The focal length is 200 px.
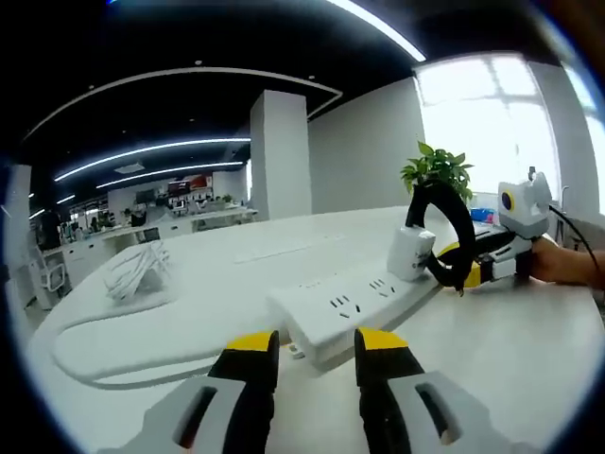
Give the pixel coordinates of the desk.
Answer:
[510,359]

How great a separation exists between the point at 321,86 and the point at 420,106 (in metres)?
1.505

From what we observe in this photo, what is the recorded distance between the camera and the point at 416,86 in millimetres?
1792

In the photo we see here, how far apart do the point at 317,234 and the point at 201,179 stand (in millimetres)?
5156

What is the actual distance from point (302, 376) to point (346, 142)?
11.409ft

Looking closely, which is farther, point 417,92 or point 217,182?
point 217,182

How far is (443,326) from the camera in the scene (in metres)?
0.134

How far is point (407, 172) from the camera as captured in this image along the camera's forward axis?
2.986 ft

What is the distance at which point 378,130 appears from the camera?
8.244 feet

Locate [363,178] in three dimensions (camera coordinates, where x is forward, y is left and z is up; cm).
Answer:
(294.3, -79.5, 93.4)

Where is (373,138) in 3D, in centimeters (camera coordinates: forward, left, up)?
(261.4, -91.6, 148.4)

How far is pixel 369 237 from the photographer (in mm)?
471

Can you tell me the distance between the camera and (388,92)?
2.180 meters

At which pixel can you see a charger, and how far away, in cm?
(410, 253), 17.2 cm

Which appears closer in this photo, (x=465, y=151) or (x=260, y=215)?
(x=465, y=151)

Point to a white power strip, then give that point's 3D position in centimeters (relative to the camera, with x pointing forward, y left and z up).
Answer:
(354, 307), at (14.7, -3.3, -5.4)

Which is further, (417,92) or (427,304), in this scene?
(417,92)

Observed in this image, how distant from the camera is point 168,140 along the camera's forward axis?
3.298 m

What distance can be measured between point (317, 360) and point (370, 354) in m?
0.057

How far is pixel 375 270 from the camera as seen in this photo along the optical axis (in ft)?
0.648
